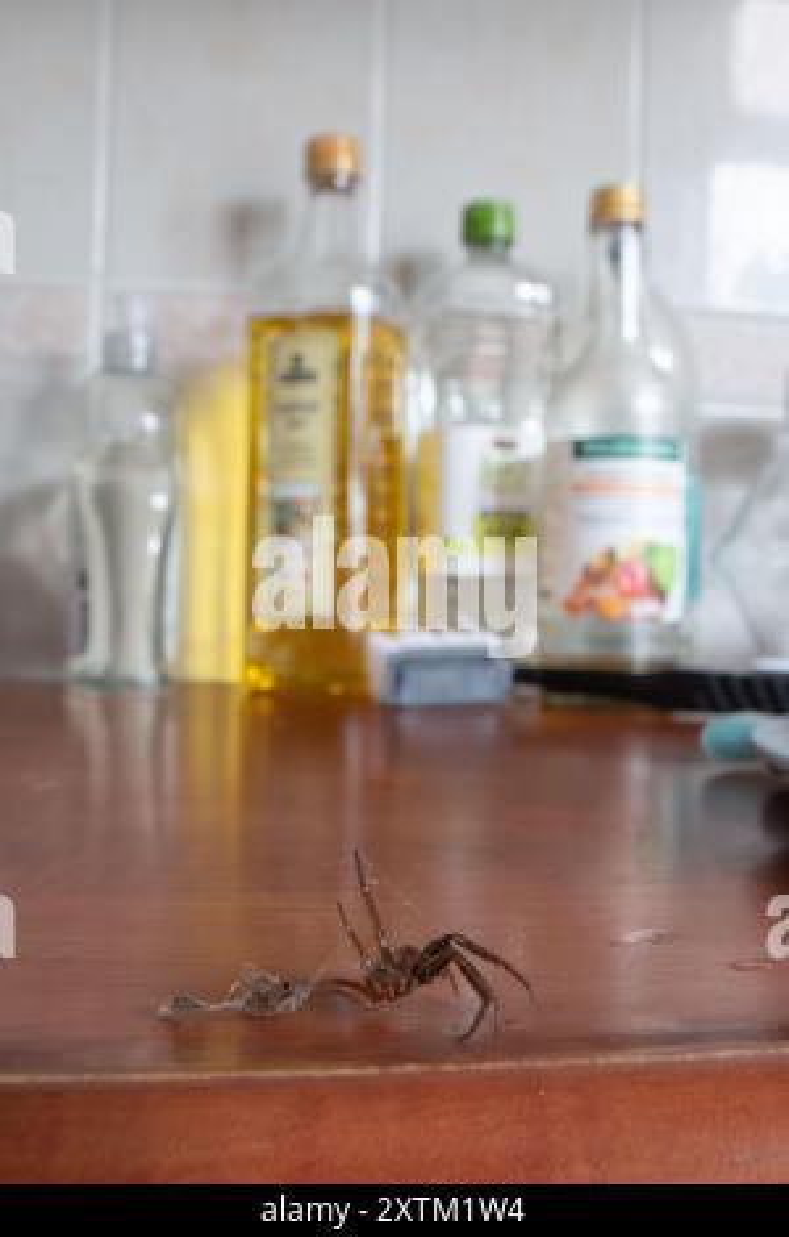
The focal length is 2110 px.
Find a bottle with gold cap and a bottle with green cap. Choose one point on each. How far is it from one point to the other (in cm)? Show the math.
Bottle with gold cap: at (322, 435), depth ≈ 116.4 cm
Bottle with green cap: at (482, 398), depth ≈ 126.8 cm
Gap across the image ≈ 9.8 cm
Depth gap = 126.8 − 116.4 = 10.4 cm
Straight-line distance = √(gap across the image² + depth gap²) = √(9.8² + 10.4²) = 14.3 cm
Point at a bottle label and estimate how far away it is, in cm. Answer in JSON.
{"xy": [301, 430], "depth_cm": 116.7}
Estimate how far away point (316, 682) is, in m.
1.17
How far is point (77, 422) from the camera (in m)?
1.28
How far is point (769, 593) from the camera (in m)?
1.26
